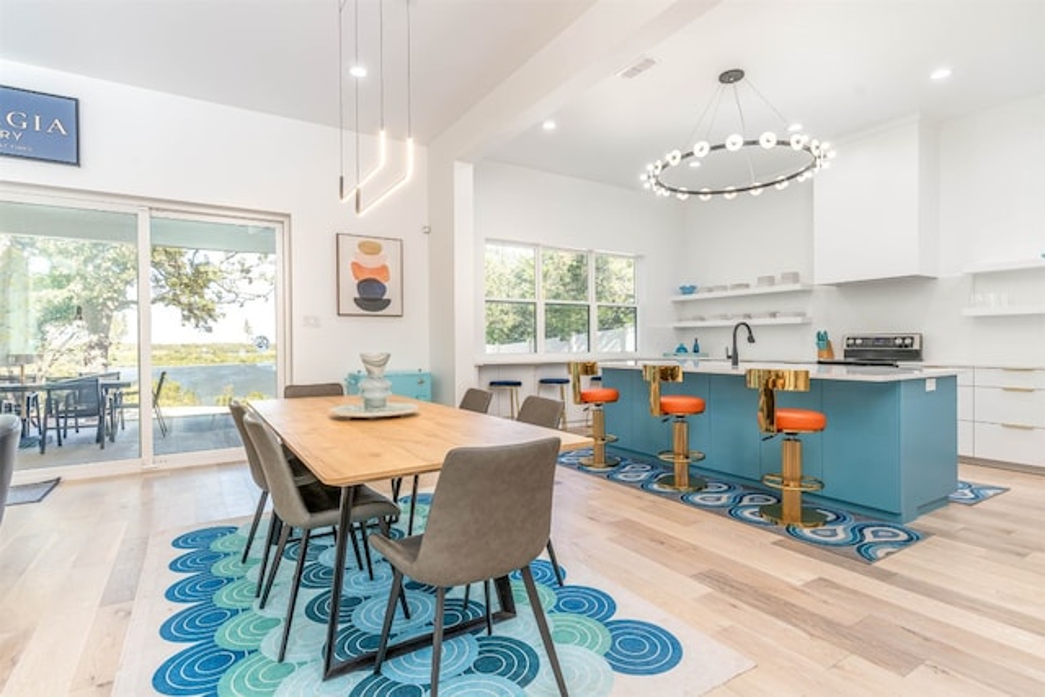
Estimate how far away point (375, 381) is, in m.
2.678
